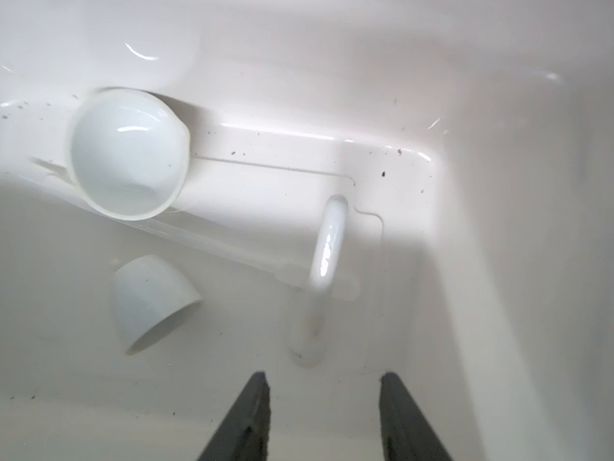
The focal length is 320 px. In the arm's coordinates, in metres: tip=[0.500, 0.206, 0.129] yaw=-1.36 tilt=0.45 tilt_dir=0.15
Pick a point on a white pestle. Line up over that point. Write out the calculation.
White pestle: at (325, 260)
Going straight down, the gripper lands at: (317, 288)
Offset right in the image ≈ 0.005 m
Offset up in the image ≈ 0.016 m
Image right, in the arm's axes = (cos(yaw), sin(yaw)) = (cos(-1.36), sin(-1.36)) = (0.209, -0.978)
Image up, in the arm's axes = (-sin(yaw), cos(yaw)) = (0.978, 0.209)
Move = offset right · image right + offset up · image up = 0.005 · (0.209, -0.978) + 0.016 · (0.978, 0.209) = (0.017, -0.002) m
Target = tip + move = (0.500, 0.206) + (0.017, -0.002) = (0.517, 0.204) m
Length of the move = √(0.017² + (-0.002)²) = 0.017 m
Lined up already (within 0.02 m)? 0.017 < 0.02, so yes
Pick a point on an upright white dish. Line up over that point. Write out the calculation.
Upright white dish: at (128, 161)
Going straight down, the gripper lands at: (317, 288)
Offset right in the image ≈ -0.117 m
Offset up in the image ≈ 0.076 m
Image right, in the arm's axes = (cos(yaw), sin(yaw)) = (cos(-1.36), sin(-1.36)) = (0.209, -0.978)
Image up, in the arm's axes = (-sin(yaw), cos(yaw)) = (0.978, 0.209)
Move = offset right · image right + offset up · image up = -0.117 · (0.209, -0.978) + 0.076 · (0.978, 0.209) = (0.050, 0.130) m
Target = tip + move = (0.500, 0.206) + (0.050, 0.130) = (0.550, 0.336) m
Length of the move = √(0.050² + 0.130²) = 0.139 m
Lined up already (within 0.02 m)? 0.139 ≥ 0.02, so no
